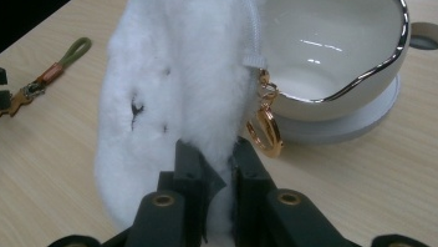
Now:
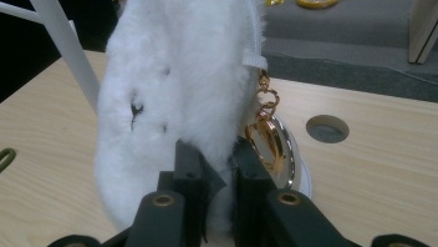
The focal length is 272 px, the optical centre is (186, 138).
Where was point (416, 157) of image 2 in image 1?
out of view
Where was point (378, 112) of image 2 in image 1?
out of view
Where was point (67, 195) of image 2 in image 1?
hidden
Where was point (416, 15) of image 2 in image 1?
out of view
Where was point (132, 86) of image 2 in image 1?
moved
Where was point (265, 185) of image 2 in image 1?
on the gripper
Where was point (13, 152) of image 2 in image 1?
[89, 42]
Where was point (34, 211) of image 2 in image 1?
hidden
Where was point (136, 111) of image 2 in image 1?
moved
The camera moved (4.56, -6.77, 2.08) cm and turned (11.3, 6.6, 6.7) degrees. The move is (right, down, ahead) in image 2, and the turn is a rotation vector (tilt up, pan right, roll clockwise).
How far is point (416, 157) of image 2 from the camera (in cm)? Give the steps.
Match in image 1: out of view, so can't triangulate
Estimated depth ≈ 28.7 cm
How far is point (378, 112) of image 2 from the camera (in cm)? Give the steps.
Match in image 1: out of view, so can't triangulate
Estimated depth ≈ 33.5 cm
